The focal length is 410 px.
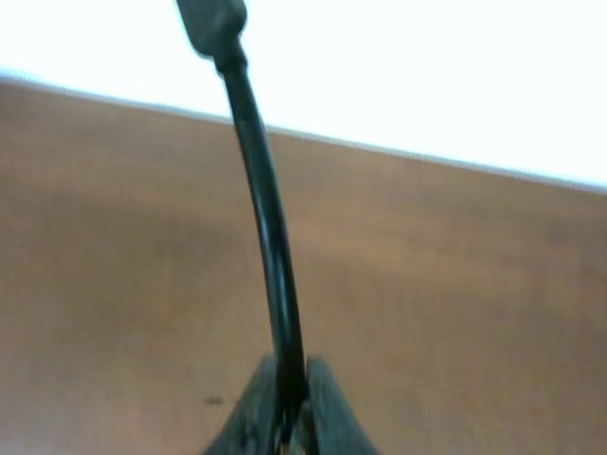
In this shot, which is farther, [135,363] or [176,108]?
[176,108]

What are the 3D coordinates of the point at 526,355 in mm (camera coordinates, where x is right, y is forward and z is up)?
(188, 347, -108)

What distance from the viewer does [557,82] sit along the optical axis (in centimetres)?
34.9

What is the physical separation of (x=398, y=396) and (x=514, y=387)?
0.308 feet

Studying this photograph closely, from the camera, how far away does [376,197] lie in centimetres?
43.4

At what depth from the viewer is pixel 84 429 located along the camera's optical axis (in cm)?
33.8

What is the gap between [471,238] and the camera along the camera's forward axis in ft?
1.329

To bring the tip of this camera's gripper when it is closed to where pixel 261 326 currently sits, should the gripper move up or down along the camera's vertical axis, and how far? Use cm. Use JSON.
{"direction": "down", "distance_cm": 5.6}

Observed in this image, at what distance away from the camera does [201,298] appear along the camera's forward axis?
0.390 m

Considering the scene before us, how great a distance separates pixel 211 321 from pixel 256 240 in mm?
91

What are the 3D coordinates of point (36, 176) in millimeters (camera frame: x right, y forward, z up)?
(-318, 479, 61)

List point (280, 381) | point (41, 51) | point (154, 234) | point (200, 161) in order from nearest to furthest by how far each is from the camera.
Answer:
point (280, 381) < point (154, 234) < point (200, 161) < point (41, 51)

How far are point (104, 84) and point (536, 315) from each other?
569 mm

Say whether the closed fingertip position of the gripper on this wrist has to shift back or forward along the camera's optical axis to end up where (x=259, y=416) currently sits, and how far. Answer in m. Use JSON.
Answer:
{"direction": "back", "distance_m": 0.030}

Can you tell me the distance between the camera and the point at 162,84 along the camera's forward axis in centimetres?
50.3

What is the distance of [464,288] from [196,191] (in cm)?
29.3

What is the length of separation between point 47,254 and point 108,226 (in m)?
0.067

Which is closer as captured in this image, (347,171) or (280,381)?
(280,381)

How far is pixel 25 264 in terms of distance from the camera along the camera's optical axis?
42.0 cm

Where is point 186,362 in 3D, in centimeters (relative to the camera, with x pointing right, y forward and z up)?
(-10.4, 36.1, -11.9)

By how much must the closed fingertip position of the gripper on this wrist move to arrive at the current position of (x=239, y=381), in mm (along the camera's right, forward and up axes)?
(-53, 256, -97)

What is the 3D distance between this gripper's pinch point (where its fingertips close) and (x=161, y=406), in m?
0.300

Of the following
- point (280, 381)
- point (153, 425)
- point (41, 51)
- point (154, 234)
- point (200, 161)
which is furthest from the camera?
point (41, 51)

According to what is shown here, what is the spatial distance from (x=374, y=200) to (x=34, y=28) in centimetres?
45.5

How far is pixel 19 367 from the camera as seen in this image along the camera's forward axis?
1.205ft

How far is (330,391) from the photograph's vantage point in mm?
73

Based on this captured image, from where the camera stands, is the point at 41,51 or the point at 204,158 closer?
the point at 204,158
